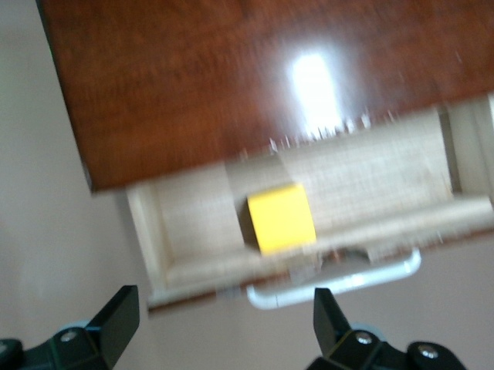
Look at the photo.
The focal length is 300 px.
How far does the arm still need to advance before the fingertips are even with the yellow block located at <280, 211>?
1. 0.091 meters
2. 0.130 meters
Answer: 1
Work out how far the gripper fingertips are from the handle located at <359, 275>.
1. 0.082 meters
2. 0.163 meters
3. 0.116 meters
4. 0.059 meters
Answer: 2
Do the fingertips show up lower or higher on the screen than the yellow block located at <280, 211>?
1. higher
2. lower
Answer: 2
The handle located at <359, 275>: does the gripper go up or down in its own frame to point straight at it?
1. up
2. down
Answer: 2
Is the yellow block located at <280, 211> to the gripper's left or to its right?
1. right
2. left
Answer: 1
